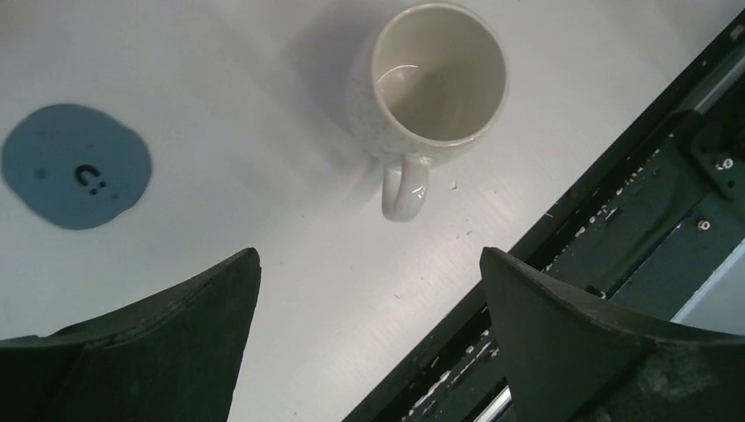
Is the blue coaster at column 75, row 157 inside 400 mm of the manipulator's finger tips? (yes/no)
Yes.

